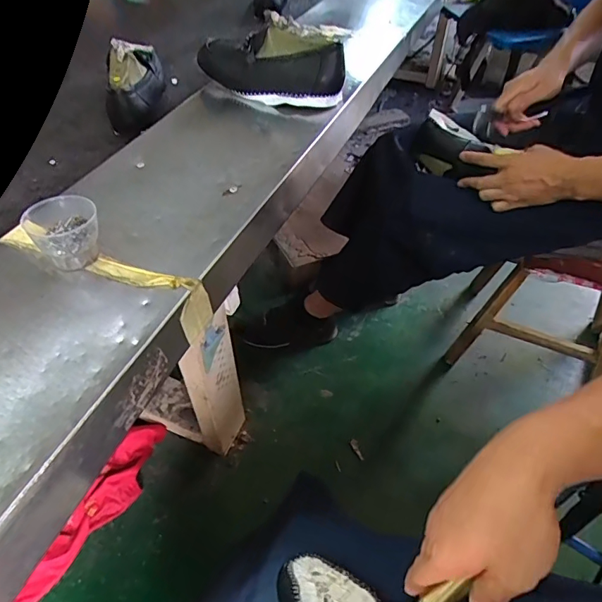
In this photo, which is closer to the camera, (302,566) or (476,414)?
(302,566)

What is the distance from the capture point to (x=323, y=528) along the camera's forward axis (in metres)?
0.514

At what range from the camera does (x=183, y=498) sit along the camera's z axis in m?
0.986

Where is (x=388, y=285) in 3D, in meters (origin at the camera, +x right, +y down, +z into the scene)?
(0.182, -0.033, 0.987)

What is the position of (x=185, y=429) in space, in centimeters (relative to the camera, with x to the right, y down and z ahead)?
(-24.6, 27.5, 100.7)

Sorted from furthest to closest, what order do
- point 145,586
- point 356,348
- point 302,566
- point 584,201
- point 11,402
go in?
point 356,348 > point 145,586 > point 584,201 > point 302,566 > point 11,402

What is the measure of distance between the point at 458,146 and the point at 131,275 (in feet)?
2.085

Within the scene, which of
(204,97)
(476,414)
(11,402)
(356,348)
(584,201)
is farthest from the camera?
(356,348)

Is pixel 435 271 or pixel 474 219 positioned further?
pixel 435 271

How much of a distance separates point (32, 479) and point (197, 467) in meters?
0.749

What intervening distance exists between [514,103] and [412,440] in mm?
703

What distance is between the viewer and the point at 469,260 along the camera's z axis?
86.6 centimetres

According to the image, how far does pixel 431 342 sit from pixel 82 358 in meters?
1.069

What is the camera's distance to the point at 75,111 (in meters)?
0.786

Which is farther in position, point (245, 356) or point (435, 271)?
point (245, 356)

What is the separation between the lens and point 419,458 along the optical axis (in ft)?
3.345

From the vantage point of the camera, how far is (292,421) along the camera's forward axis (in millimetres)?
1100

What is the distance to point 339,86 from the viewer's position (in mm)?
689

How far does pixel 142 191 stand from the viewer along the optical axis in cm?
55.5

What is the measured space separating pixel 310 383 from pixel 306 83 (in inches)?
28.00

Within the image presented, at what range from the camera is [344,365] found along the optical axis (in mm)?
1211

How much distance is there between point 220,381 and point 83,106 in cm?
52.9

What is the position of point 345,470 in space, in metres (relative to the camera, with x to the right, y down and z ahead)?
(0.096, 0.365, 1.015)
